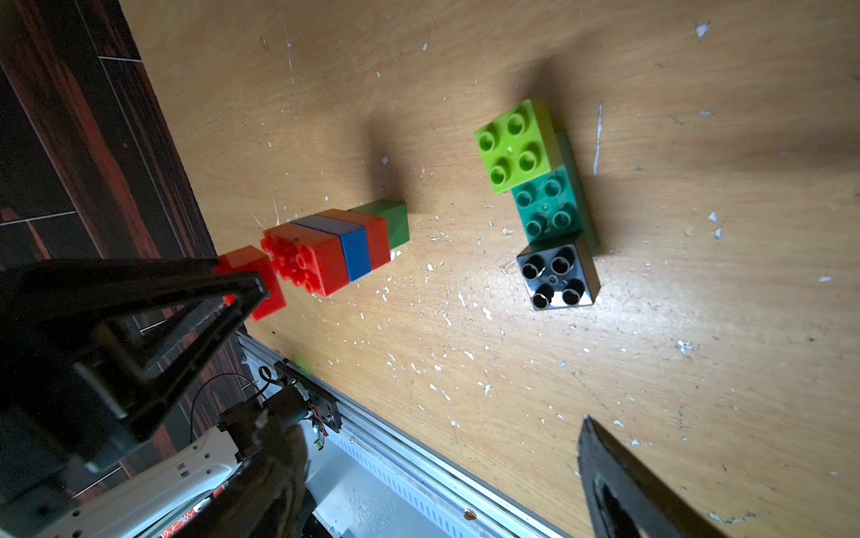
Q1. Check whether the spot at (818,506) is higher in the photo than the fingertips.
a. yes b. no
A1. b.

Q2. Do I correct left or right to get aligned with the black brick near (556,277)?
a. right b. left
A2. a.

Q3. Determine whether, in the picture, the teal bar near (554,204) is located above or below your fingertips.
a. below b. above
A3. b.

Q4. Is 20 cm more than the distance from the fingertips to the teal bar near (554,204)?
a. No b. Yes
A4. b.

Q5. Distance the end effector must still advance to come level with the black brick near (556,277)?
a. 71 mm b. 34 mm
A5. a.

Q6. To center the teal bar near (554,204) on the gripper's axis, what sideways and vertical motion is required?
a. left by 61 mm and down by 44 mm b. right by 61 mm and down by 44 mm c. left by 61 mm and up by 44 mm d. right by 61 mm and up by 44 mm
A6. d.

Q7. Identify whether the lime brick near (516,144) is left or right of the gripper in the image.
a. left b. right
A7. b.

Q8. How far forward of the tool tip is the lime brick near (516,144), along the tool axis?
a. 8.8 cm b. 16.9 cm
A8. a.

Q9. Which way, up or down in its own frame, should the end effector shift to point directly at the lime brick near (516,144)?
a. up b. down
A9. a.

